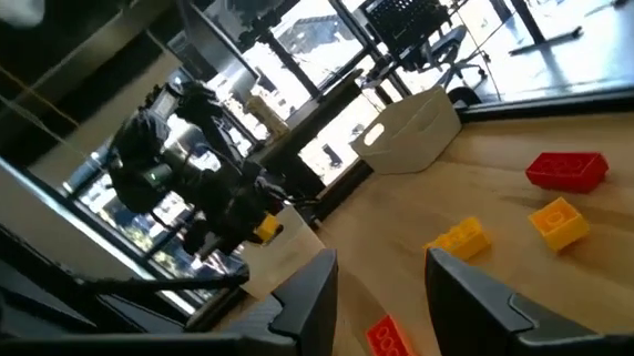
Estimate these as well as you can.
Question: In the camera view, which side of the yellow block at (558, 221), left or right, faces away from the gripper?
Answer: right

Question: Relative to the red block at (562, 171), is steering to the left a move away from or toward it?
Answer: away from

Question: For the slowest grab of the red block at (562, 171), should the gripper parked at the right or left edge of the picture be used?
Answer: left

